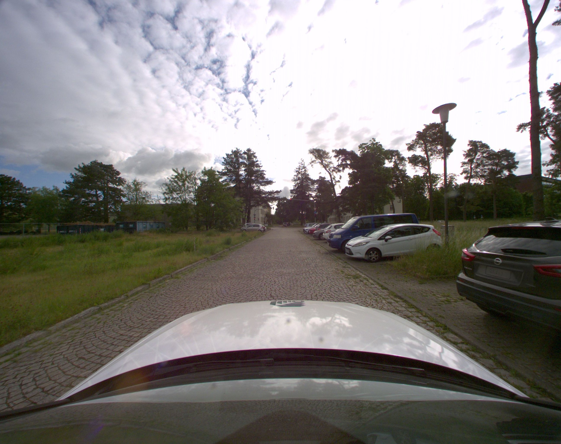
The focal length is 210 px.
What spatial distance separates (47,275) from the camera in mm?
6265

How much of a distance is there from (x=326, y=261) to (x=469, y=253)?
18.7ft

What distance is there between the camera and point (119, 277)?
18.7 feet

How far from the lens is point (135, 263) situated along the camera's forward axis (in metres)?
7.76

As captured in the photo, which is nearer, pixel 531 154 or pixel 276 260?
pixel 276 260

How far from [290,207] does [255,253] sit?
6745 cm

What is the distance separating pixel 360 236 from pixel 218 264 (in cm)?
639

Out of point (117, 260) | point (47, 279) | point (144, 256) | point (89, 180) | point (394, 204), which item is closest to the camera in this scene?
point (47, 279)

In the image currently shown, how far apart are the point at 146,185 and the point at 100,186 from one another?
9907 millimetres

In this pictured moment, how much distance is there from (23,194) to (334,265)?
9353cm

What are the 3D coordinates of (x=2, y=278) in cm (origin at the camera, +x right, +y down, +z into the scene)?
(-811, 164, 604)

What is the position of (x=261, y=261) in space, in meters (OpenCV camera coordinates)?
(-0.90, 1.62, 8.38)

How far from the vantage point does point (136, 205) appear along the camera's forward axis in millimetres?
56912

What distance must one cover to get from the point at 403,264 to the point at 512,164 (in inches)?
2392

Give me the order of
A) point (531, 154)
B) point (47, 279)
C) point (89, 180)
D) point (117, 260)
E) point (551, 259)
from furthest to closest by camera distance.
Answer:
point (89, 180)
point (531, 154)
point (117, 260)
point (47, 279)
point (551, 259)

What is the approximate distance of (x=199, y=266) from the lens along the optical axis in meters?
8.24

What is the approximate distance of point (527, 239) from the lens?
3109mm

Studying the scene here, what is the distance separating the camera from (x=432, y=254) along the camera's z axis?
656 cm

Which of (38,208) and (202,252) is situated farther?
(38,208)

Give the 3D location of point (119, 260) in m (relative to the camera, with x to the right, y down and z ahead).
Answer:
(-6.66, 1.57, 8.49)

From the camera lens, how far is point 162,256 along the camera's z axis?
354 inches

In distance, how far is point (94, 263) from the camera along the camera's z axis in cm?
770

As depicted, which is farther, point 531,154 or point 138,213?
point 138,213
